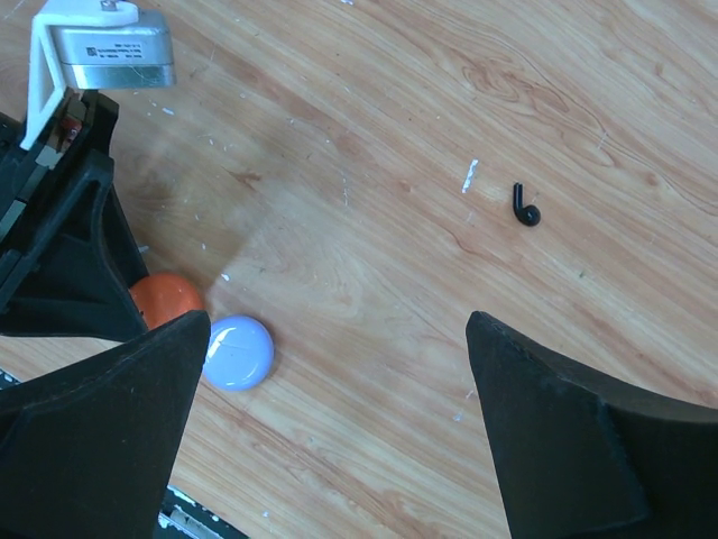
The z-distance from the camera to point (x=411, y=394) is 30 cm.
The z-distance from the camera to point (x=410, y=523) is 30 cm.
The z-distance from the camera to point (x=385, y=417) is 30 cm.
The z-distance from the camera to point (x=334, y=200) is 31 cm.
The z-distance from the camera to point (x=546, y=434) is 9 cm.
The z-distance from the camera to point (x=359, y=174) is 31 cm.
